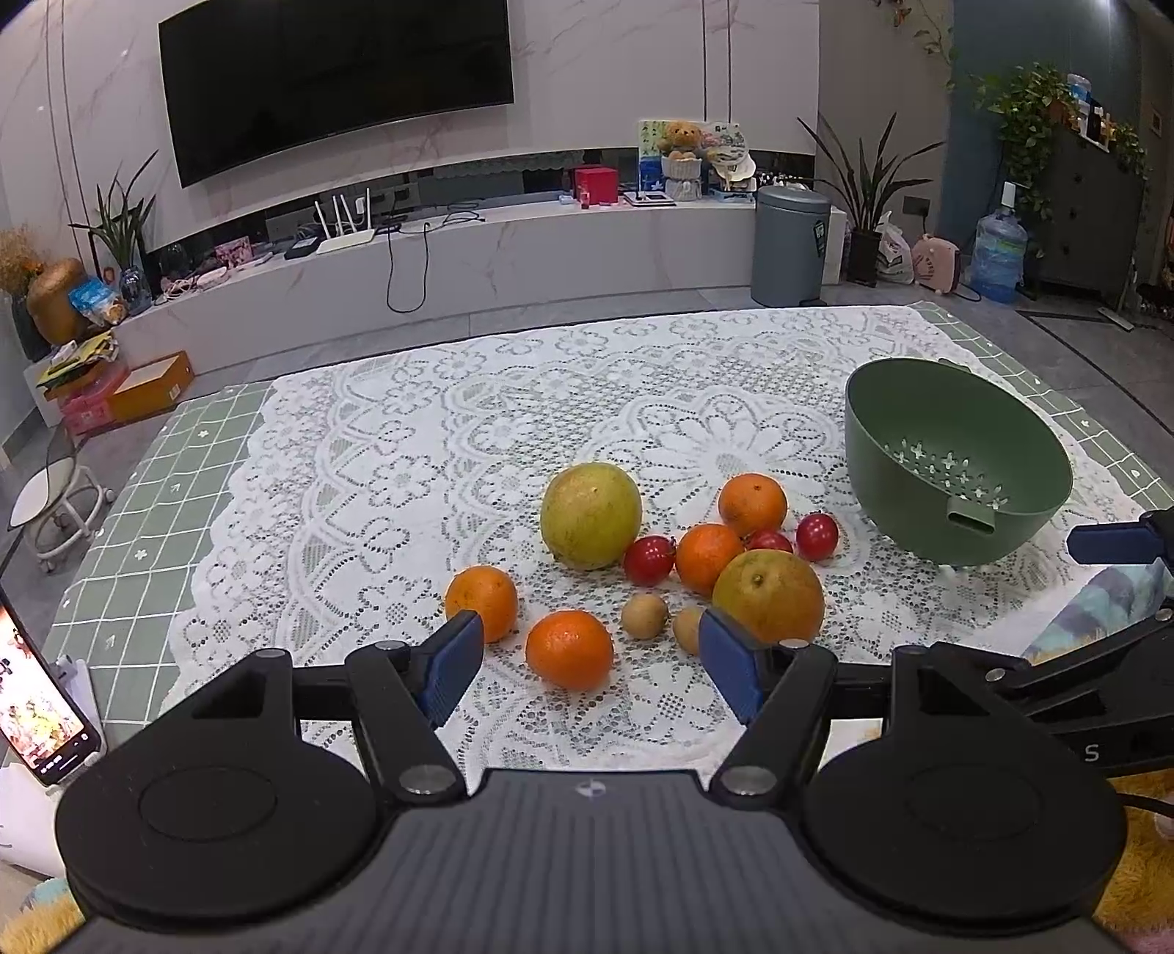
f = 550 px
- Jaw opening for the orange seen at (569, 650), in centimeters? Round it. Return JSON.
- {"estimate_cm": 5}
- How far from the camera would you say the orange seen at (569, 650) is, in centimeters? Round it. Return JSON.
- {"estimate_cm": 27}
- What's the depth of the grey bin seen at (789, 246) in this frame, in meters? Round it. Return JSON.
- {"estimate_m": 1.58}
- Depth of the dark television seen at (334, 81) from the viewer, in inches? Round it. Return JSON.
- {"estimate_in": 50}
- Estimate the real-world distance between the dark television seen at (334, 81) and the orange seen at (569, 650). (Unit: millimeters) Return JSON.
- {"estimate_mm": 1926}
